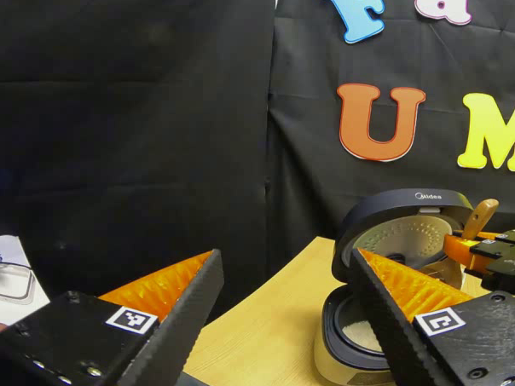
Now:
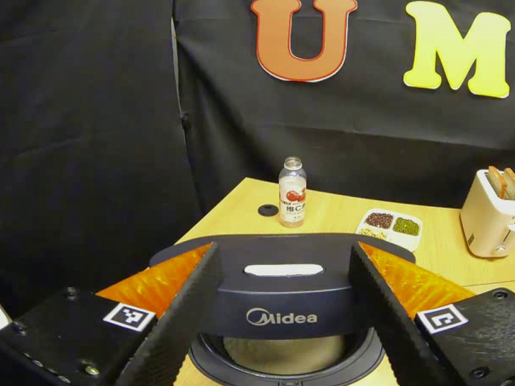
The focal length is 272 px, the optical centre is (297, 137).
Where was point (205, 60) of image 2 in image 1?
[292, 133]
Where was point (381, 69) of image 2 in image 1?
[440, 152]
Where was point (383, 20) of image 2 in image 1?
[444, 111]
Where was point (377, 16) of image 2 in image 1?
[440, 107]
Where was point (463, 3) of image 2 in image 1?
[507, 93]
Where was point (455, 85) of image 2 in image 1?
[497, 165]
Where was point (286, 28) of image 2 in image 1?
[365, 114]
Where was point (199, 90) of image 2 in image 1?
[282, 159]
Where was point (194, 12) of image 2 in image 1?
[287, 88]
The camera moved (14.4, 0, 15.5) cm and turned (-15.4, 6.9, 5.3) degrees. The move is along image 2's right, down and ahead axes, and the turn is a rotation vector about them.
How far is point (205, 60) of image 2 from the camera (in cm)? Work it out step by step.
Match in image 1: (292, 133)
Lens distortion: too large to triangulate
Estimated depth: about 79.7 cm
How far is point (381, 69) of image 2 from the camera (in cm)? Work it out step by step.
Match in image 1: (440, 152)
Lens distortion: too large to triangulate
Estimated depth: about 71.4 cm
